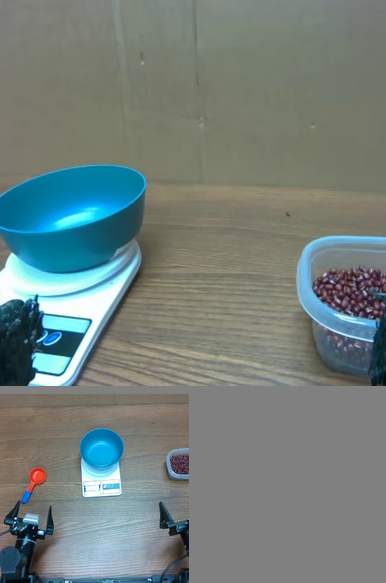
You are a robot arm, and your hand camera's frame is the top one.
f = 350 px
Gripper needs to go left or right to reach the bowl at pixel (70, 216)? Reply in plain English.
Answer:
Relative to my fingers, the bowl at pixel (70, 216) is on my left.
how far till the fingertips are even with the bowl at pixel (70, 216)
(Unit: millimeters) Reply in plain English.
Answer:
The approach-axis offset between the TCP and the bowl at pixel (70, 216) is 325 mm.
